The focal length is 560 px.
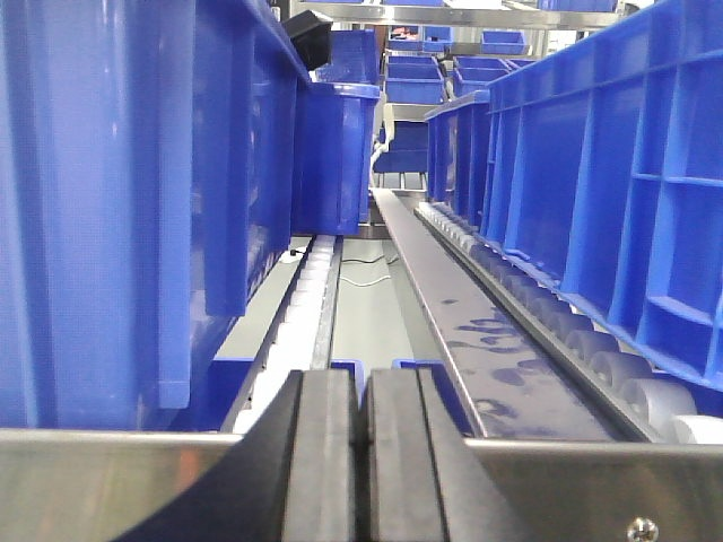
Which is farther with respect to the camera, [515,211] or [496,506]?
[515,211]

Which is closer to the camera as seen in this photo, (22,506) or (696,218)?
(22,506)

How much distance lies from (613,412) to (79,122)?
236 millimetres

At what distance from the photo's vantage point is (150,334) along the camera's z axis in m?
0.199

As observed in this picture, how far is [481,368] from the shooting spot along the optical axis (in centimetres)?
27.1

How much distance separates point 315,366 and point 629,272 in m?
0.166

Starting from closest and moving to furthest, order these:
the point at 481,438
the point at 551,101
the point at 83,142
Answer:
the point at 83,142 → the point at 481,438 → the point at 551,101

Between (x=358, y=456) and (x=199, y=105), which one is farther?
(x=199, y=105)

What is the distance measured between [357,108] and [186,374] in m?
0.469

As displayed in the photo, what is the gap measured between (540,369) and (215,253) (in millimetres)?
170

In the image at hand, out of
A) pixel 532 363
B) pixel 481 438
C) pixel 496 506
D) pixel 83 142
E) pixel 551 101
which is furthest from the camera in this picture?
pixel 551 101

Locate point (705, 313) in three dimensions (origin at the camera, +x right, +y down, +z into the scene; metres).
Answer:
(0.144, 0.026, 0.228)

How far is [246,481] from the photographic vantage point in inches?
2.92

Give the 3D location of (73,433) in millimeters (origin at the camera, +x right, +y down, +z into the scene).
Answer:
(-88, 59, 179)

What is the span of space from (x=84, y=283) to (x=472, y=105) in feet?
1.791

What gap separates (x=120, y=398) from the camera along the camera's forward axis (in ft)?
0.629

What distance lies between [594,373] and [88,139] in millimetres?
251

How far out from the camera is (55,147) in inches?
6.65

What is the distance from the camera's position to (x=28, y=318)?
0.577ft

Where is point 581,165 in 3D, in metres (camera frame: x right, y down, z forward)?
(0.140, -0.050, 0.339)

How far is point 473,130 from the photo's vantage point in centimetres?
64.2

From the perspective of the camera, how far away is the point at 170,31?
0.184 m

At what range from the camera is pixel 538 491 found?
0.187 meters
